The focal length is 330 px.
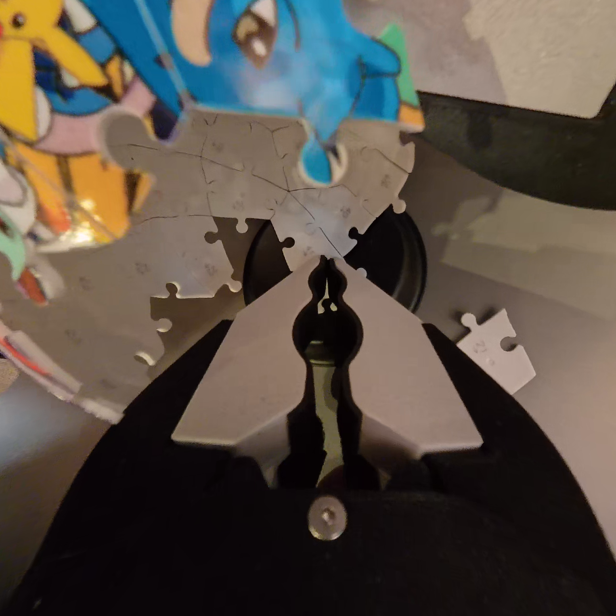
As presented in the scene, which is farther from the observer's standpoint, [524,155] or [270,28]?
[524,155]

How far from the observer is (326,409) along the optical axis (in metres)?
0.144

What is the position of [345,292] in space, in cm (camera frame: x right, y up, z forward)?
(1.3, 0.5, 10.9)

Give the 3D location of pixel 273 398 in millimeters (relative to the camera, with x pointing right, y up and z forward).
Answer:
(-7, -20, 74)

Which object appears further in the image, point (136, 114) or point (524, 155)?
point (524, 155)

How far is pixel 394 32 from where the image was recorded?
0.035 m

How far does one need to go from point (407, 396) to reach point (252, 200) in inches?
4.56

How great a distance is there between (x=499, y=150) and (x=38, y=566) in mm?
98

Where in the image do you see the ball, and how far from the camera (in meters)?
(257,45), 0.032 meters

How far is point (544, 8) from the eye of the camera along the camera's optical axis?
4.1cm

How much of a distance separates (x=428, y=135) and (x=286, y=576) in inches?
2.92

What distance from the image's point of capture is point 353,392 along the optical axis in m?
0.075

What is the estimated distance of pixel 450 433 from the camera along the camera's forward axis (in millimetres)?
66

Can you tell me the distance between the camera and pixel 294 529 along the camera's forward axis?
0.164ft

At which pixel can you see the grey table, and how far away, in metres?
(588, 305), 0.118 metres

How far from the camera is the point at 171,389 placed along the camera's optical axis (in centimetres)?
7.7

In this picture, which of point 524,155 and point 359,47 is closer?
point 359,47

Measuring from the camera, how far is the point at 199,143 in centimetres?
13.4

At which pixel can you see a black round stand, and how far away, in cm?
[399, 267], 13.8 cm
